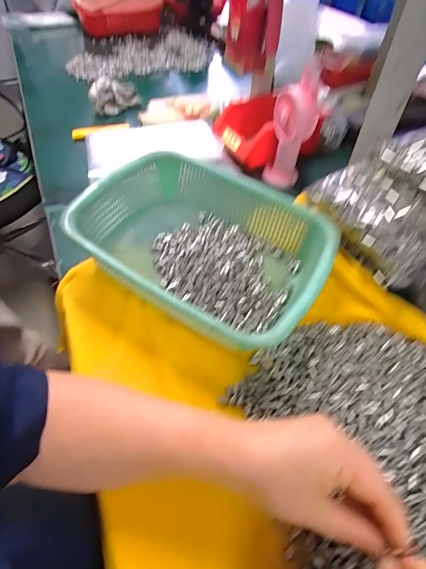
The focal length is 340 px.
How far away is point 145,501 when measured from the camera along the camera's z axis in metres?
0.275

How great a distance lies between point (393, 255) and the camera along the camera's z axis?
372mm

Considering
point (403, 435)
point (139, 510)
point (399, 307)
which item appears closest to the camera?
point (139, 510)

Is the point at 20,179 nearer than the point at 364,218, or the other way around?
the point at 364,218

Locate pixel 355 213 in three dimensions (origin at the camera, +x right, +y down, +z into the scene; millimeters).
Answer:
(170, -85, 402)

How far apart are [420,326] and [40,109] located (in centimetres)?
103.3

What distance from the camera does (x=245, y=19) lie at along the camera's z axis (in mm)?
527

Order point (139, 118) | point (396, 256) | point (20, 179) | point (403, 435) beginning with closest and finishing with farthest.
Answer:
point (403, 435)
point (396, 256)
point (139, 118)
point (20, 179)

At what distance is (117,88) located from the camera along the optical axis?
754 mm

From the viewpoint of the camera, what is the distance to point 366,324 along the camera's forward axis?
403 mm

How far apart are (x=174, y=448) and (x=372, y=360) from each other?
0.234m

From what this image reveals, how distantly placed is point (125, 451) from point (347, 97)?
32.79 inches

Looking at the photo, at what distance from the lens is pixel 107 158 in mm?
702

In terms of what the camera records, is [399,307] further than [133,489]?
Yes

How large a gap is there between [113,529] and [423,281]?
0.425m

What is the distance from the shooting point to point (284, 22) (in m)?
0.684

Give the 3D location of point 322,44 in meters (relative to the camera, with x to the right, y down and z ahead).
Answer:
(0.267, -0.583, 0.807)

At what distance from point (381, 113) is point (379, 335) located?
276 mm

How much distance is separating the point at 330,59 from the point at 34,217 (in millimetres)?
1269

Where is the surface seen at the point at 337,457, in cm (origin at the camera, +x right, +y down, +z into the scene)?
(7.9, 11.0, 21.8)

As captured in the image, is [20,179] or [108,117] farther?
[20,179]

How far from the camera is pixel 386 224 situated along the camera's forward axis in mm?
381

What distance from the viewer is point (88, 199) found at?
413mm
